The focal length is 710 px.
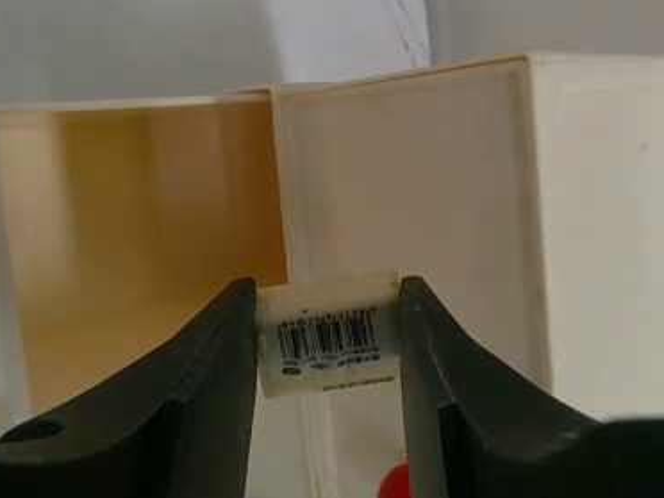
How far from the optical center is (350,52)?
46.6cm

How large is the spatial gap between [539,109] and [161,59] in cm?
25.5

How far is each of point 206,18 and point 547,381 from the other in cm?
29.1

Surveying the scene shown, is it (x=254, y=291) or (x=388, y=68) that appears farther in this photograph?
(x=388, y=68)

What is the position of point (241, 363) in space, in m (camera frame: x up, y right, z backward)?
(-0.020, -0.016, -0.125)

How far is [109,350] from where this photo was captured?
8.61 inches

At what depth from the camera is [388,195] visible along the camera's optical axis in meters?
0.181

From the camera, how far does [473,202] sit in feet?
0.539

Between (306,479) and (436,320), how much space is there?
0.421 ft

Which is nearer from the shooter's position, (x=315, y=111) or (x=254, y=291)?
(x=254, y=291)

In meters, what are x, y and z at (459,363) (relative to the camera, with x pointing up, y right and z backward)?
(-0.015, 0.017, -0.097)

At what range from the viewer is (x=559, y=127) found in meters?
0.159

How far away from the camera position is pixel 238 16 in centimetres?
39.3

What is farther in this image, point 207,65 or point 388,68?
point 388,68

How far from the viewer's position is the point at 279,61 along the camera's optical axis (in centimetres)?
41.9

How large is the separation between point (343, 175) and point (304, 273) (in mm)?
34

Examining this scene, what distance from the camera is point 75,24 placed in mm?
322

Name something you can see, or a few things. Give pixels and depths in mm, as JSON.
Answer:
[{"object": "small white block", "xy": [327, 331], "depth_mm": 141}]
